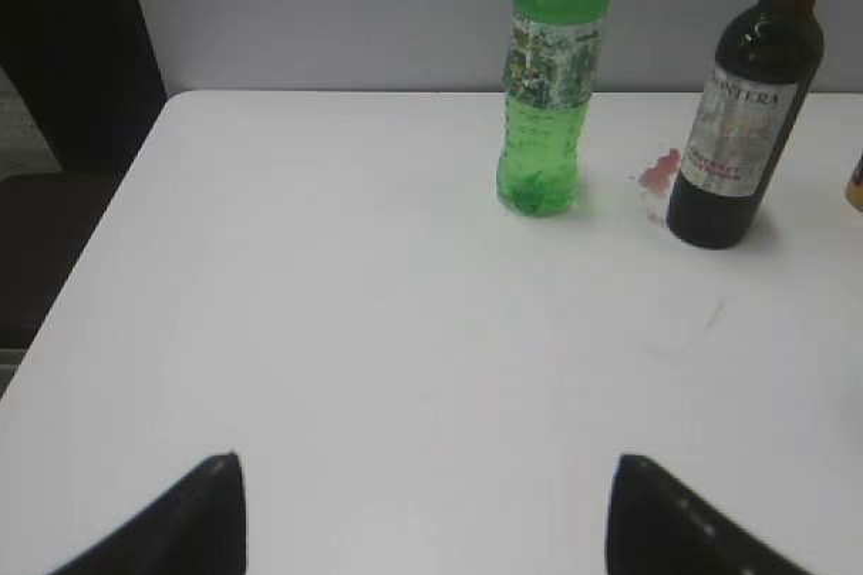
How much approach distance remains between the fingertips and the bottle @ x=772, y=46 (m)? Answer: 0.326 m
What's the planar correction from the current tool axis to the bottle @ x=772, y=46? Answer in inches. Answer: 7.8 in to the right and 3.1 in up
